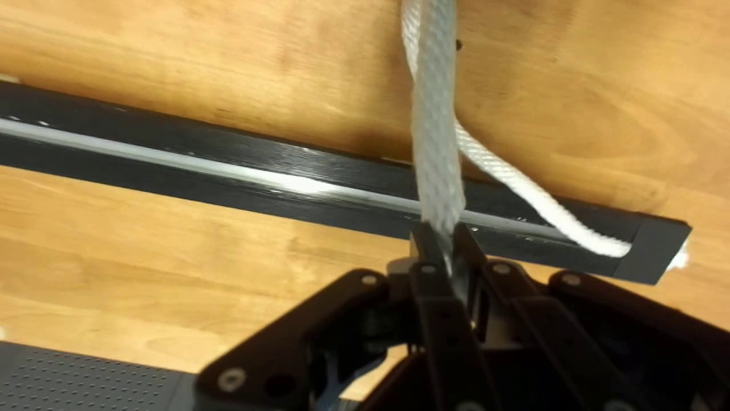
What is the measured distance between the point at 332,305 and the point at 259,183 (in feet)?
0.876

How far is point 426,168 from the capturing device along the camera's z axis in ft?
0.555

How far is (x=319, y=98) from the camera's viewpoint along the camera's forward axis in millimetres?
382

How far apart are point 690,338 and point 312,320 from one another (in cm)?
8.7

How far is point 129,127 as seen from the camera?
0.330 m

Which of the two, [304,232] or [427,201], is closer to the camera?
[427,201]

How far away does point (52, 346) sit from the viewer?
50.1 centimetres

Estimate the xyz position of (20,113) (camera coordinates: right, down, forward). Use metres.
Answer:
(-0.268, -0.072, 0.324)

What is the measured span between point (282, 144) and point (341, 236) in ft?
0.454

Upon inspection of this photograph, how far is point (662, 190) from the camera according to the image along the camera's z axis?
427 millimetres

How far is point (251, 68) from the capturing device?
14.56 inches

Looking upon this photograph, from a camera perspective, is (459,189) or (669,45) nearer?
(459,189)

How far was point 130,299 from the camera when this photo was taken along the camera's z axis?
1.556ft

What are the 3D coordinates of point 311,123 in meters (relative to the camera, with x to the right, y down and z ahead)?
(-0.052, -0.079, 0.392)

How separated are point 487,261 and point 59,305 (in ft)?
1.722

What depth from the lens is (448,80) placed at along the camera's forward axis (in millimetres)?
169

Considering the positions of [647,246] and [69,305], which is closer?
[647,246]

